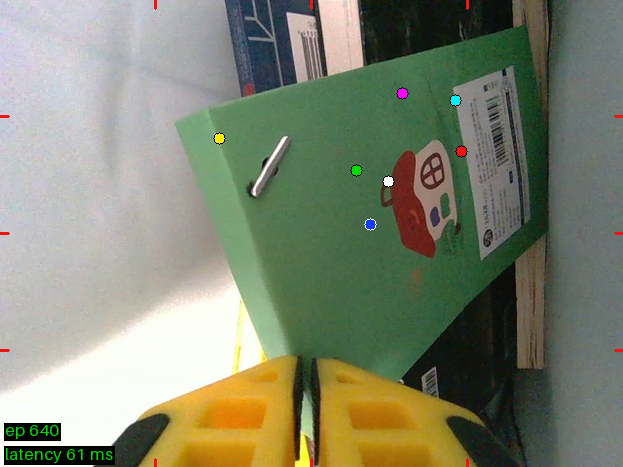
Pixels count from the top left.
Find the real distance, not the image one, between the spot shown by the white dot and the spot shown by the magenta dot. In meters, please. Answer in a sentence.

The distance from the spot shown by the white dot to the spot shown by the magenta dot is 0.028 metres.

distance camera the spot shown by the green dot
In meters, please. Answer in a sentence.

In this image, the depth of the spot shown by the green dot is roughly 0.105 metres.

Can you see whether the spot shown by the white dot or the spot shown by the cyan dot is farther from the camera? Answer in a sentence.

Of the spot shown by the white dot and the spot shown by the cyan dot, the more remote from the camera is the spot shown by the cyan dot.

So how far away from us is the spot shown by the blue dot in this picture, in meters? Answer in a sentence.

The depth at the spot shown by the blue dot is 0.110 metres.

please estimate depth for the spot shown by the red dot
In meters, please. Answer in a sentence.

The spot shown by the red dot appears at a camera distance of 0.139 metres.

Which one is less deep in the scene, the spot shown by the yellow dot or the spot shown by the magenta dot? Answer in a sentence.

For the spot shown by the yellow dot versus the spot shown by the magenta dot, closer to the camera is the spot shown by the yellow dot.

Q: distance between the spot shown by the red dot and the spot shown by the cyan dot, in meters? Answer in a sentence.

Measured point to point, the spot shown by the red dot and the spot shown by the cyan dot are 0.018 metres apart.

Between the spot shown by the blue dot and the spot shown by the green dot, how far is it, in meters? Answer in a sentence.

The real-world distance between the spot shown by the green dot and the spot shown by the blue dot is approximately 0.016 metres.

